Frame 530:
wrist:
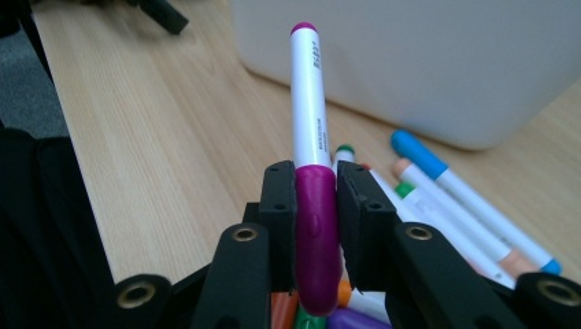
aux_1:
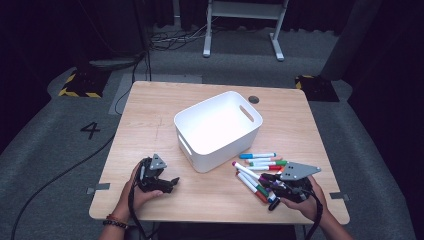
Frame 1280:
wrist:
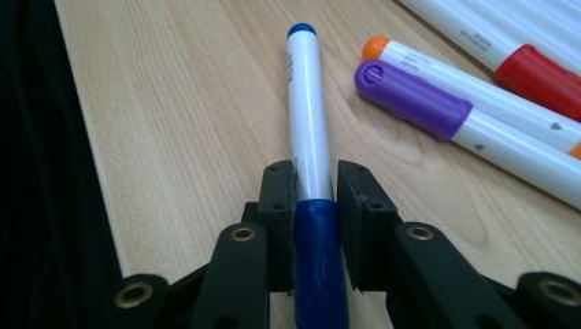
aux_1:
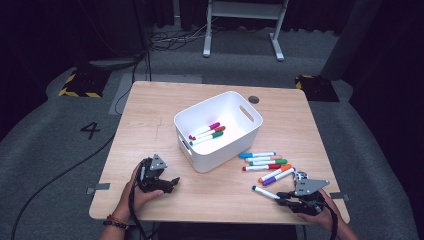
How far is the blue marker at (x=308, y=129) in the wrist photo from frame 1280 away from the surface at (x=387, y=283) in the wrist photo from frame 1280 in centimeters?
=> I get 5.0 centimeters.
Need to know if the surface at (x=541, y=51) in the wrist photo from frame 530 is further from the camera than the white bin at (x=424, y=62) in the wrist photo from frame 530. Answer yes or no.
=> No
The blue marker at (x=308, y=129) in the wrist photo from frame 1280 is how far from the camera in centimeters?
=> That's 9.7 centimeters.
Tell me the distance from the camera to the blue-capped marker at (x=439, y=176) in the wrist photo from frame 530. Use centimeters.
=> Around 21.3 centimeters.
